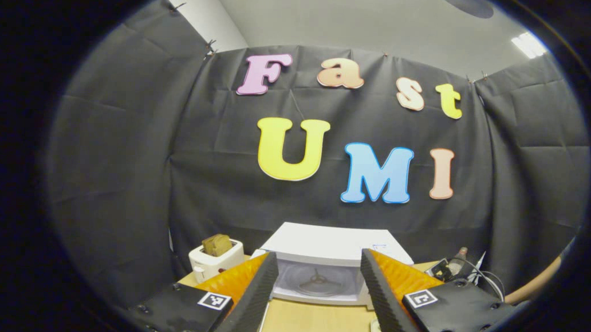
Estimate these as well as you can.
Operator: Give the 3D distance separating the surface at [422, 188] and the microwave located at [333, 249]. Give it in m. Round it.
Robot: Roughly 0.65 metres
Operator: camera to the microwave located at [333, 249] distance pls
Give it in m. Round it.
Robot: Roughly 0.47 metres
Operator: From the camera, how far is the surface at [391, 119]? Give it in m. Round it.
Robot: Roughly 0.82 metres
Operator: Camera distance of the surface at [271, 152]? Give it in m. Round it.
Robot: Roughly 0.86 metres
